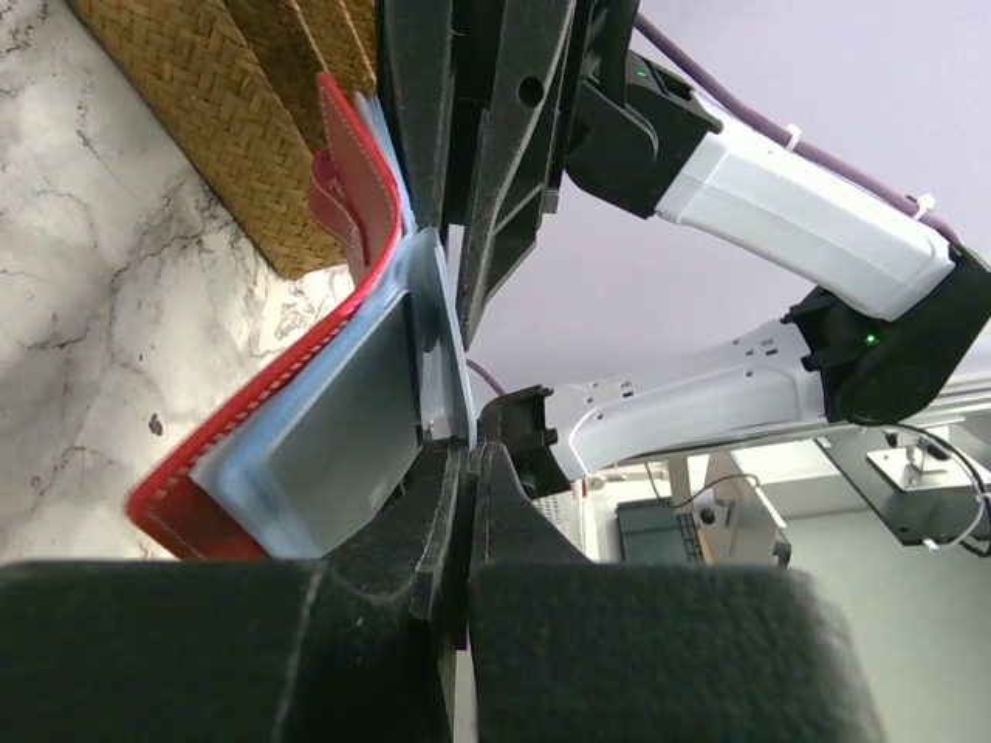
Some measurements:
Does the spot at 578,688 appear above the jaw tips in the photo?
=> No
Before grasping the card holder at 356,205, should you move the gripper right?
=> No
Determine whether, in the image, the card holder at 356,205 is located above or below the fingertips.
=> Above
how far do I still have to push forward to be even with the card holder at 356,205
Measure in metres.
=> 0.07
